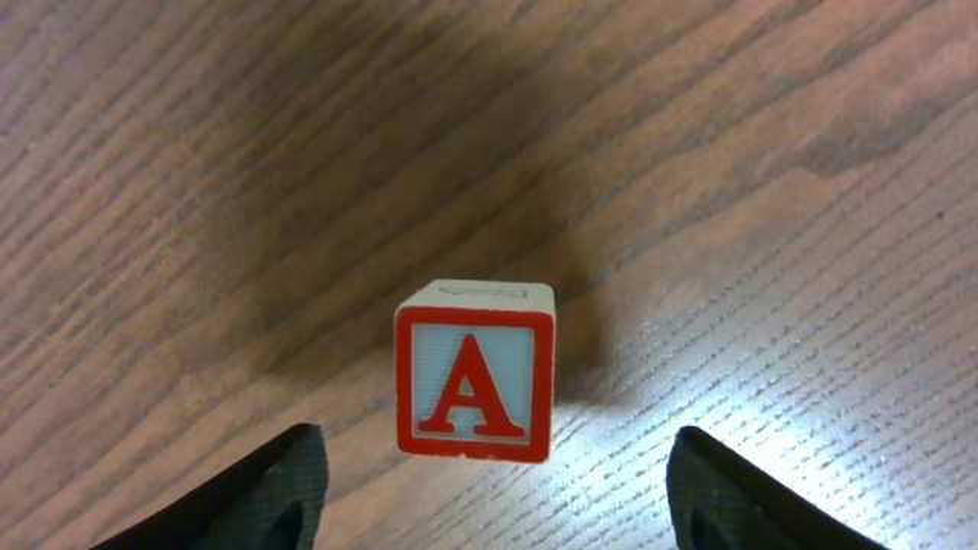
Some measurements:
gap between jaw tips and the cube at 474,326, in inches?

1.0 in

